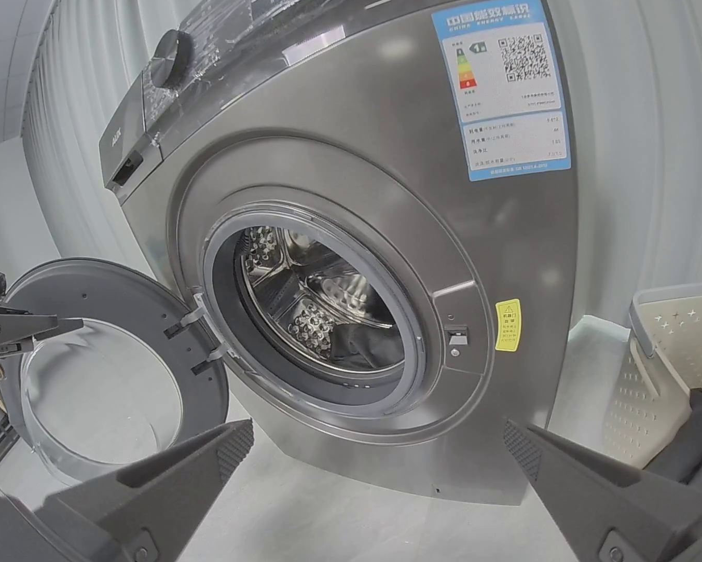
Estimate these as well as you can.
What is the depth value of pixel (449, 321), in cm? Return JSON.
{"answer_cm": 23.5}
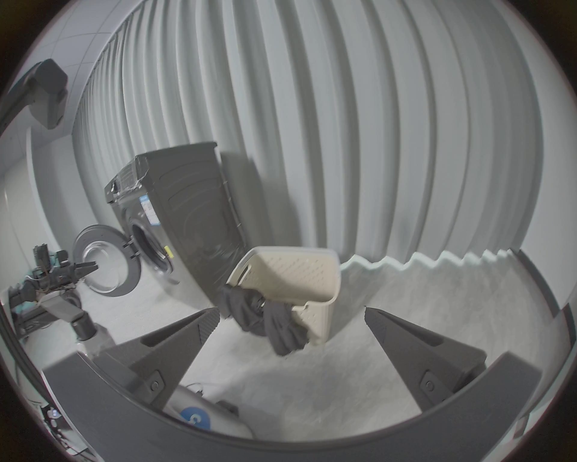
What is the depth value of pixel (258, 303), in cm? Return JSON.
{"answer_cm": 46.6}
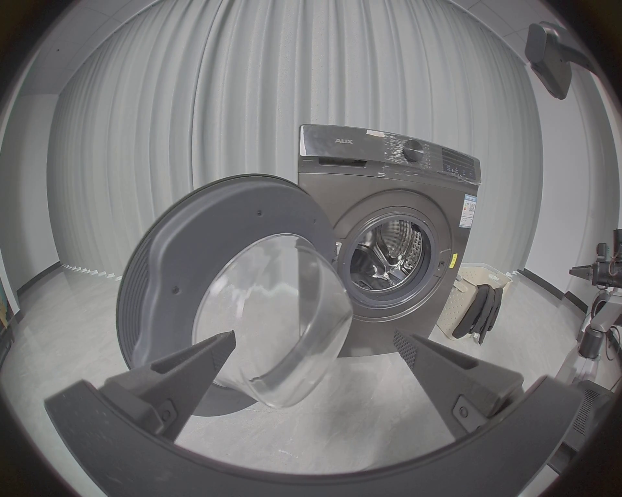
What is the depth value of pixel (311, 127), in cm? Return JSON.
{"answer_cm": 36.4}
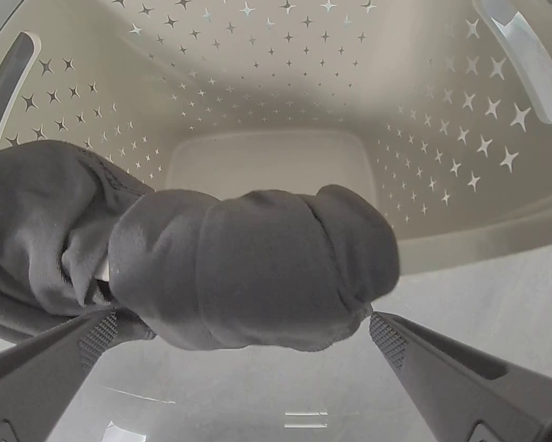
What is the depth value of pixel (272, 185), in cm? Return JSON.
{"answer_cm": 43.0}
